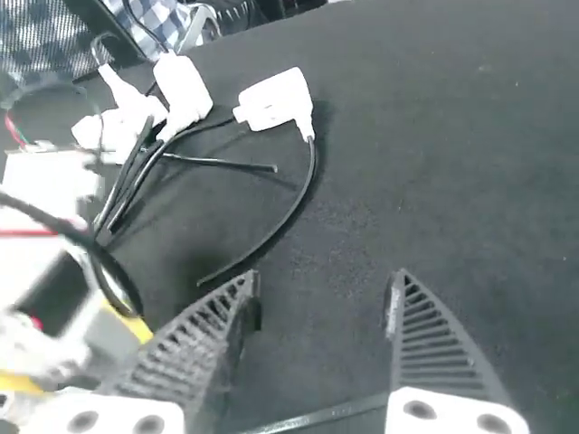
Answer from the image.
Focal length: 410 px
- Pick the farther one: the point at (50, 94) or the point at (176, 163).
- Between the point at (50, 94) and the point at (176, 163), the one lying at greater depth is the point at (50, 94).
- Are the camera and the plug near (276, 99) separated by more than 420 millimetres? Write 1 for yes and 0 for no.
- 0
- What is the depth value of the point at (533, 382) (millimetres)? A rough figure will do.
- From where the picture was taken, the point at (533, 382) is about 161 millimetres away.
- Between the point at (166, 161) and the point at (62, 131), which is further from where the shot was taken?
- Of the point at (62, 131) and the point at (166, 161), the one farther from the camera is the point at (62, 131).
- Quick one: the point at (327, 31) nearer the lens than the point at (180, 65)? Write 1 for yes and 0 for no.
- 0
